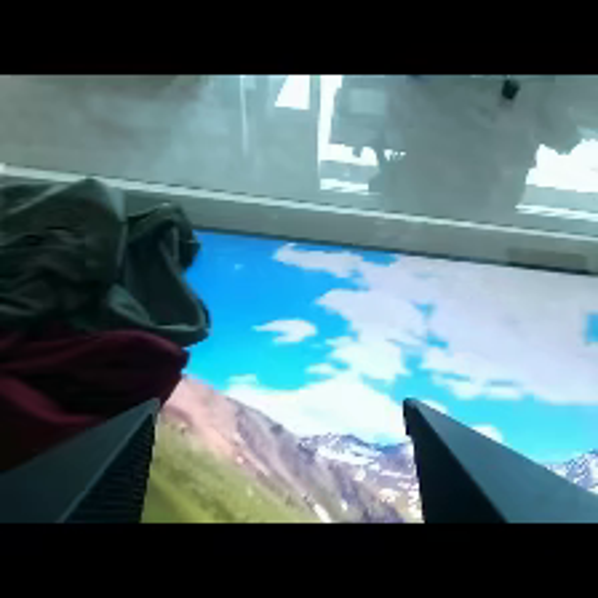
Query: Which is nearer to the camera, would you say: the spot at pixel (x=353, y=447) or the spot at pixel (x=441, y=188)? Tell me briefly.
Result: The spot at pixel (x=353, y=447) is closest.
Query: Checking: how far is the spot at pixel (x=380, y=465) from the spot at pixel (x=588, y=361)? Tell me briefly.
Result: Roughly 263 mm in a straight line.
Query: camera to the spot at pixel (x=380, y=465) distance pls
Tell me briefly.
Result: 622 mm, roughly.
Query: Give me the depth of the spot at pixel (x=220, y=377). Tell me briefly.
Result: The depth is 681 mm.
